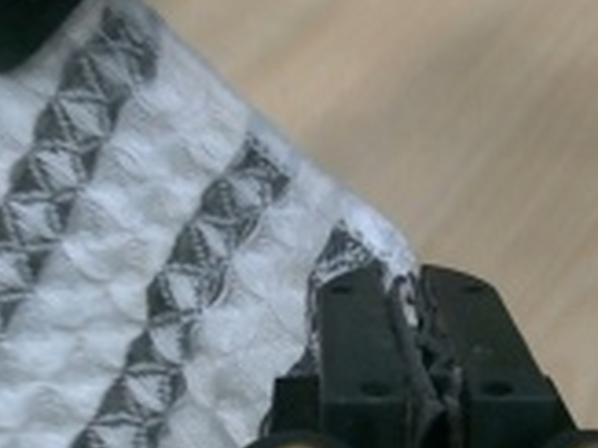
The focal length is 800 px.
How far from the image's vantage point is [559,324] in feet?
0.61

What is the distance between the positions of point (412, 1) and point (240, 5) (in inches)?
2.25

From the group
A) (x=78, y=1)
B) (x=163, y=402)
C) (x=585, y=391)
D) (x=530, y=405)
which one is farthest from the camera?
(x=585, y=391)

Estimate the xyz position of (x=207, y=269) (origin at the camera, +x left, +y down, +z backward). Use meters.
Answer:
(0.017, 0.009, -0.151)

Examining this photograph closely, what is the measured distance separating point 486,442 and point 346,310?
0.098 feet

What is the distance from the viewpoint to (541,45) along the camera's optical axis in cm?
25.6

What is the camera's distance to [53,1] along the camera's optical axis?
0.419ft

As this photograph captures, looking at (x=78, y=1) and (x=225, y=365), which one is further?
(x=225, y=365)

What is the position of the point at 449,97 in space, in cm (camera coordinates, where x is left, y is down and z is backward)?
(-4.5, -3.7, -23.8)

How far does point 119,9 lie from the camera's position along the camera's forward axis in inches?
5.49

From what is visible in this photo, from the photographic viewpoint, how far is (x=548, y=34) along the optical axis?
0.854 feet

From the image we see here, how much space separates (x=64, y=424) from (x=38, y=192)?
1.70 inches

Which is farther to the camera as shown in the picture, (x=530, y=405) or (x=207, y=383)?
(x=207, y=383)

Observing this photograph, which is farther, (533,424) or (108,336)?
(108,336)

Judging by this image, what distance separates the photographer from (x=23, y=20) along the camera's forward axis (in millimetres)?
128

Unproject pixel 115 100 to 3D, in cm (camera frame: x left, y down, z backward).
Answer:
(3.2, -2.1, -14.2)

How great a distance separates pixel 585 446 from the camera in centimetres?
7.0

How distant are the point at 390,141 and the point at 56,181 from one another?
0.11m

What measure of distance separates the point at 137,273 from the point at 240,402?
33 mm

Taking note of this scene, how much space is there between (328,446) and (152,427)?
0.09m

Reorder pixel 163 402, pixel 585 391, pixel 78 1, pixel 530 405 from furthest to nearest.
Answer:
pixel 585 391 > pixel 163 402 > pixel 78 1 > pixel 530 405

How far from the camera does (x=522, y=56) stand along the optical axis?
0.828ft

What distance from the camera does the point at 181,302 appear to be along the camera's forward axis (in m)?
0.15
